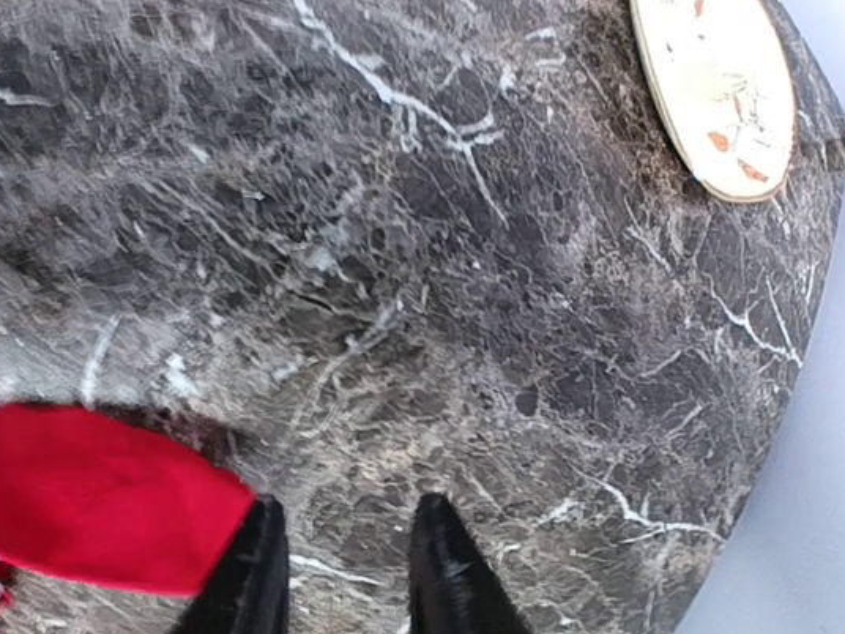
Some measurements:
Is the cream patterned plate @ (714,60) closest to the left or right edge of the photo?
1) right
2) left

1) right

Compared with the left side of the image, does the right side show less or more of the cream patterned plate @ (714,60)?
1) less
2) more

2) more

